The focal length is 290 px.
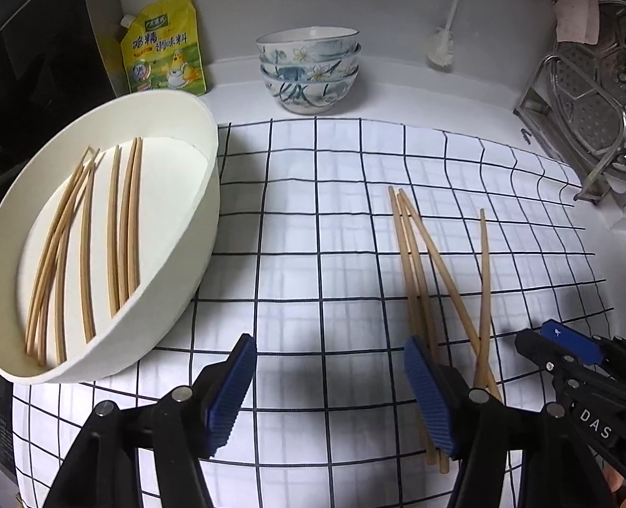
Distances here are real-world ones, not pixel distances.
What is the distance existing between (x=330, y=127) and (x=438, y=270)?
183 mm

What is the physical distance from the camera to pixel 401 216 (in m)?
0.25

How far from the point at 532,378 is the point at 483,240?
0.458ft

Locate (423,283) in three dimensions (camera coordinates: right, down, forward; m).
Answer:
(0.088, 0.023, 0.213)

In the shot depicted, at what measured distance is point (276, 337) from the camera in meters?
0.19

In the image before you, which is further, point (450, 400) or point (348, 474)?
point (348, 474)

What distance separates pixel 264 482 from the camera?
13.9 centimetres

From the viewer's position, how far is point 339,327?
7.75 inches

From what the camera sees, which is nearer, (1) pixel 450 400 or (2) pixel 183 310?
(1) pixel 450 400

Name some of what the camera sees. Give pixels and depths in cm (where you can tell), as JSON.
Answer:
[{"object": "yellow seasoning pouch", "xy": [165, 44]}, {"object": "dark grid", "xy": [331, 215], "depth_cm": 24.6}, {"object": "round cream basin", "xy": [193, 243], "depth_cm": 15.7}]

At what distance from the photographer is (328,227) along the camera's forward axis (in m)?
0.24

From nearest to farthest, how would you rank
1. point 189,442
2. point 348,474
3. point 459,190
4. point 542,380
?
point 189,442, point 348,474, point 542,380, point 459,190

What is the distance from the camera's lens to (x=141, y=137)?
268 mm

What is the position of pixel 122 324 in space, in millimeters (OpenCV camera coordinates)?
(-97, 34, 117)

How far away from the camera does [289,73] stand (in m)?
0.26

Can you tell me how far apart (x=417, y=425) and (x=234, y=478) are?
132 mm

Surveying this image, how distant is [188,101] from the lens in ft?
0.70

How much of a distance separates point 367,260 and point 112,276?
207 millimetres
